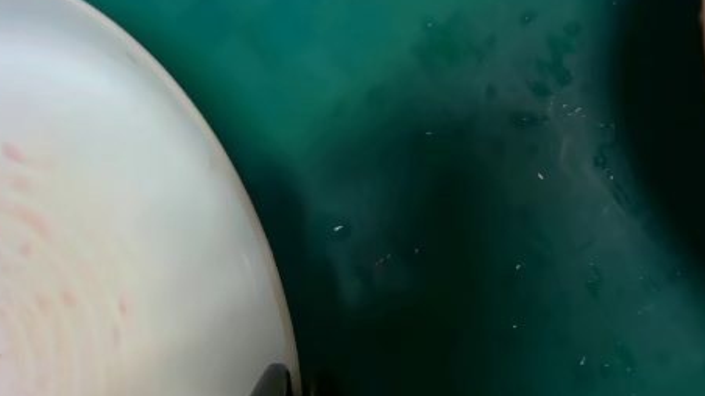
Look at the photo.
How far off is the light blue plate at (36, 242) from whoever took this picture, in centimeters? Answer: roughly 11.2 cm
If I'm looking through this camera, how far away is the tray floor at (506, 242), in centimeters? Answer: roughly 9.7 cm
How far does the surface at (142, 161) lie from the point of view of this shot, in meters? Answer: roughly 0.106 m
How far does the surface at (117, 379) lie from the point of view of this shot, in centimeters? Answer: roughly 11.0 cm
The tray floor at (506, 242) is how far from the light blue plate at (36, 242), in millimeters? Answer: roughly 104 mm
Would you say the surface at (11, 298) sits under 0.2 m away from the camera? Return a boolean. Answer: true
